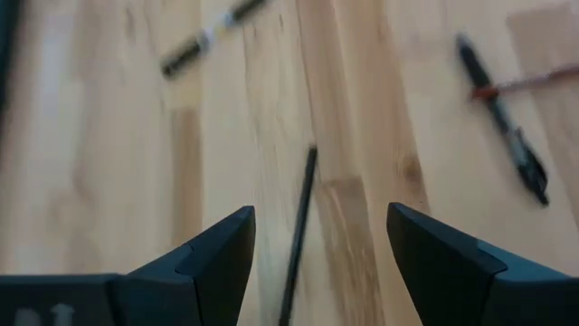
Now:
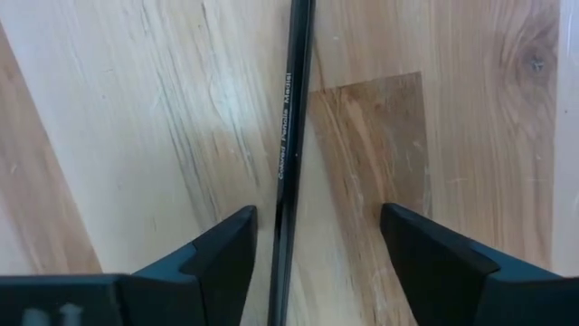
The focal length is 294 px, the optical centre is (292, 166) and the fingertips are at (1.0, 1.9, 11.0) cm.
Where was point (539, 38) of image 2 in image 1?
[412, 165]
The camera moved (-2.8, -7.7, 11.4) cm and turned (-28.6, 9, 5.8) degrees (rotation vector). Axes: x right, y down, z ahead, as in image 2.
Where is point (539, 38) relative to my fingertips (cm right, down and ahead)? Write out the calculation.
In image 1: (412, 165)
Lens distortion: small
With the camera's turn undone = (412, 165) rotated by (28.6, -9, -5.8) degrees = (365, -3)
Parallax in x = 365 - 539 = -174 px
Pixels from centre = 365 - 292 = 73 px
Depth = (focal length * move right - pixels from centre * move ahead) / parallax = (294 * (-2.8) - 73 * 11.4) / (-174) = (-823.2 - 832.2) / (-174) = -1655.4 / (-174) = 9.5 cm
Right of the camera = (x - centre x) * depth / focal length = (539 - 292) * 9.5 / 294 = 8.0 cm
Down from the camera = (y - centre y) * depth / focal length = (38 - 166) * 9.5 / 294 = -4.1 cm
Offset = (right, down, depth) - fingertips = (8.0, -4.1, 9.5) - (1.0, 1.9, 11.0) = (7.0, -6.0, -1.5) cm
Between the fingers? no
